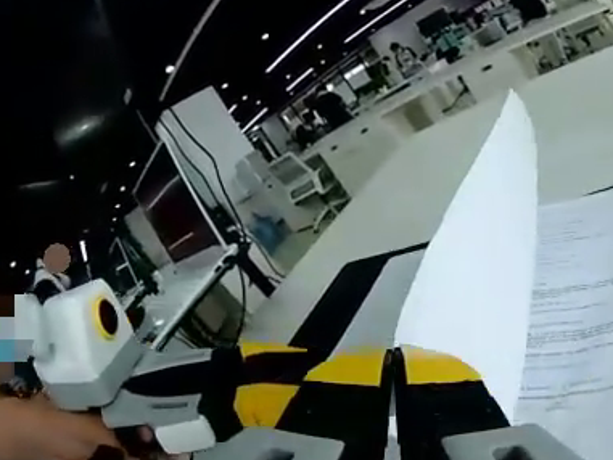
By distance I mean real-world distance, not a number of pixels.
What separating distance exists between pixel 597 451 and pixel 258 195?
4.010m

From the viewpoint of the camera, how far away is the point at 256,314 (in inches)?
26.42

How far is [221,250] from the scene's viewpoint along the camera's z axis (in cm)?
62.3

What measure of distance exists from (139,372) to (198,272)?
1.504ft

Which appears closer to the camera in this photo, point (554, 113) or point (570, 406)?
point (570, 406)

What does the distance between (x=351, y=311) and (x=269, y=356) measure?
23.7cm

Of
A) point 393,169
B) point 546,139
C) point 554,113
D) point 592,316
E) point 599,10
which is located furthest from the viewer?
point 599,10

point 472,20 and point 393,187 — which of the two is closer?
point 393,187

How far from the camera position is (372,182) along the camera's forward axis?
0.937 metres

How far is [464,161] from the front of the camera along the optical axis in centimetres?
61.0

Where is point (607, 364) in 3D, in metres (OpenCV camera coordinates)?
(0.177, 0.091, 0.136)

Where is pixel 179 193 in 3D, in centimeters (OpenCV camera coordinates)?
(-25.3, -6.5, 63.5)

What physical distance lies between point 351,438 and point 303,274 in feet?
2.053

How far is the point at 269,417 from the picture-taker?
0.163 meters

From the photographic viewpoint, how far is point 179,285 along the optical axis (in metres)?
0.701

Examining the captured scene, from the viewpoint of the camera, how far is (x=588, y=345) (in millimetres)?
158

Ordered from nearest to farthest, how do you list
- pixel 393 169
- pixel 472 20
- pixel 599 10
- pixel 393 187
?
pixel 393 187
pixel 393 169
pixel 599 10
pixel 472 20

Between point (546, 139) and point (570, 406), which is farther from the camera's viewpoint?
point (546, 139)

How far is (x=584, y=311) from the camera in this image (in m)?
0.180

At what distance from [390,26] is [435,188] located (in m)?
6.041

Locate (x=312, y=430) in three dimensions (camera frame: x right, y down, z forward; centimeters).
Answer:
(-0.1, 4.4, 6.6)

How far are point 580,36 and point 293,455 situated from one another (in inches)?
175.55

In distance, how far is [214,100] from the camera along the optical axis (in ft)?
15.398
